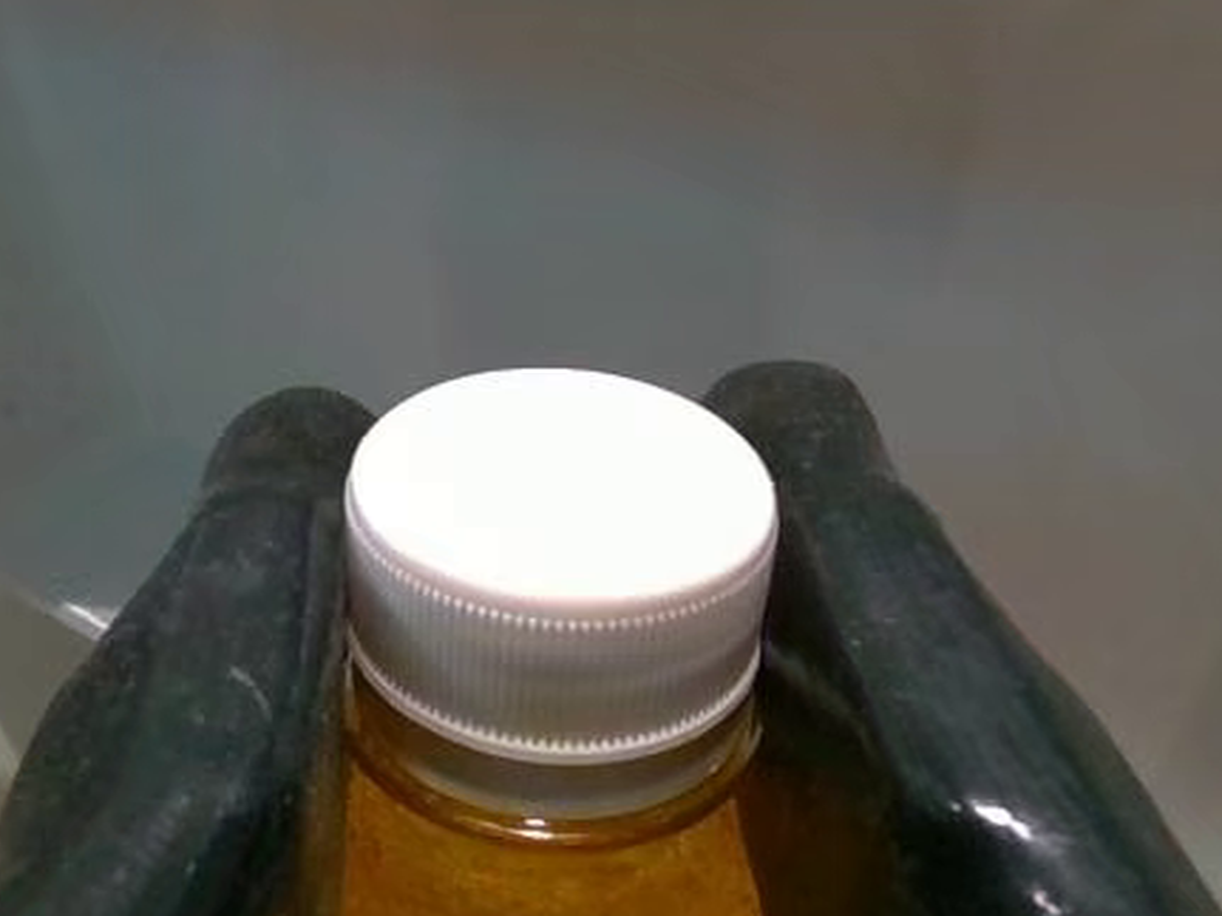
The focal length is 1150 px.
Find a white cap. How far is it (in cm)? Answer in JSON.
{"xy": [565, 551], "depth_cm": 6.6}
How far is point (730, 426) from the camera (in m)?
0.09
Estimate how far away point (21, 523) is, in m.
0.33
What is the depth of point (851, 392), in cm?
9.0
